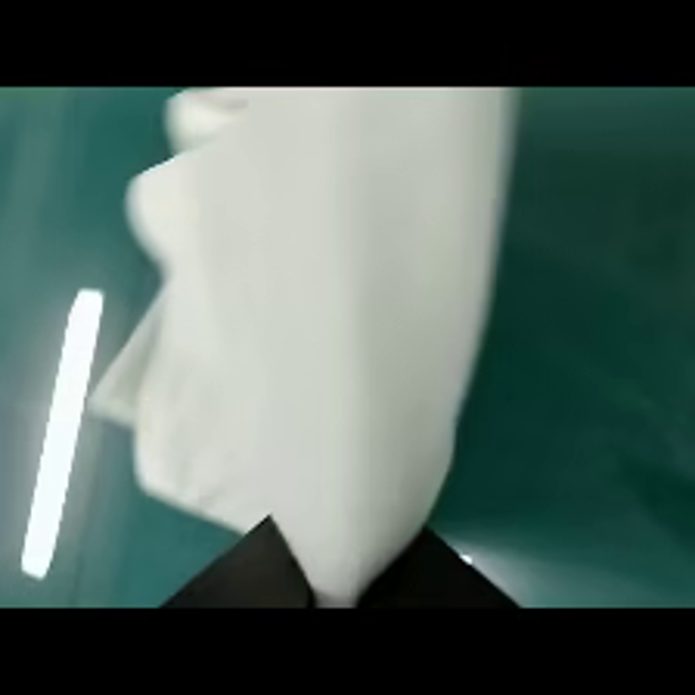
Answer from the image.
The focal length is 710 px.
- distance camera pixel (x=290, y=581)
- 11.5 centimetres
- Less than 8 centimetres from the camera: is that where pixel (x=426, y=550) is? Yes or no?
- no
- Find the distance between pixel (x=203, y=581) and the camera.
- 11.4 centimetres
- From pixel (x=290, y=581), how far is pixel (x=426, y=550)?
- 2.5 centimetres
